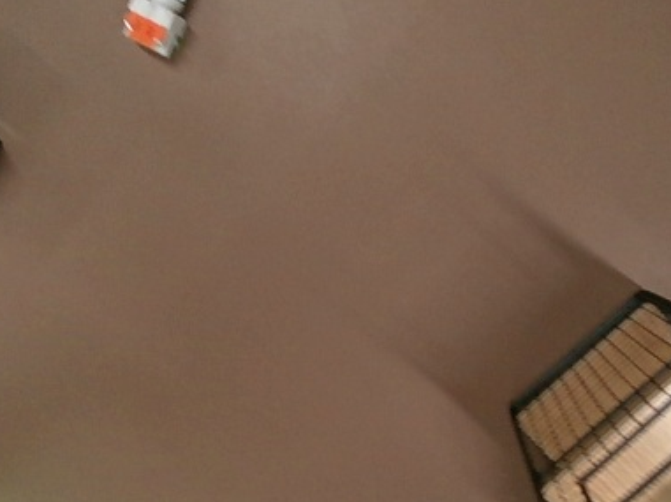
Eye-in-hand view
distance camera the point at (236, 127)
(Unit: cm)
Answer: 60.8
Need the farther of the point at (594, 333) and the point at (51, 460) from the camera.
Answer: point at (51, 460)
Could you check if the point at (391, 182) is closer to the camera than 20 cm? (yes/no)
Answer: No.
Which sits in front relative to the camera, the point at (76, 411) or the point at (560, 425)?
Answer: point at (560, 425)
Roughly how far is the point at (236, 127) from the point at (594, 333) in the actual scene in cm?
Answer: 35.6
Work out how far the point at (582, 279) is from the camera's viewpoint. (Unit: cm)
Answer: 56.9
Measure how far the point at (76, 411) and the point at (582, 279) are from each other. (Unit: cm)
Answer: 47.8
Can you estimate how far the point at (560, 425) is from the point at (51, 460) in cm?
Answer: 47.5
